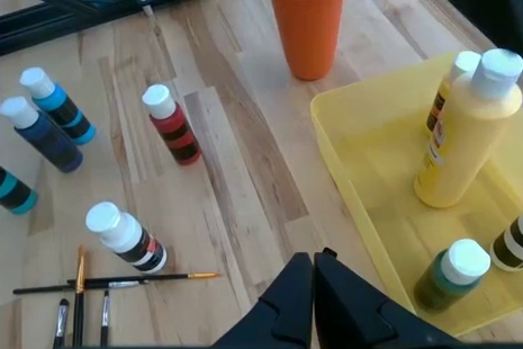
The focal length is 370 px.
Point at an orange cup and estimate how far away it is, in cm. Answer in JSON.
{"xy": [307, 35], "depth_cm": 40.7}
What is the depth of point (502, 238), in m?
0.319
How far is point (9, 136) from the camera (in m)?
0.488
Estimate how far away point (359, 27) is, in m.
0.521
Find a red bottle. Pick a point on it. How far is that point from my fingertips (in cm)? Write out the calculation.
Where the fingertips would meet: at (317, 266), depth ~ 10.9 cm
Red bottle: at (171, 124), depth ~ 37.3 cm
Forward = object depth - fingertip depth = 37.3 - 10.9 = 26.4 cm
Right of the fingertips ~ -12.4 cm
Down from the fingertips ~ -10.0 cm
Total distance = sqrt(forward**2 + right**2 + down**2) = sqrt(26.4**2 + (-12.4)**2 + (-10.0)**2) = 30.8 cm
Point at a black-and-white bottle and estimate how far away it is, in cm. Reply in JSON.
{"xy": [126, 240], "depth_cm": 30.9}
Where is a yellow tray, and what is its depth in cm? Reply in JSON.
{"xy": [364, 169], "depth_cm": 40.5}
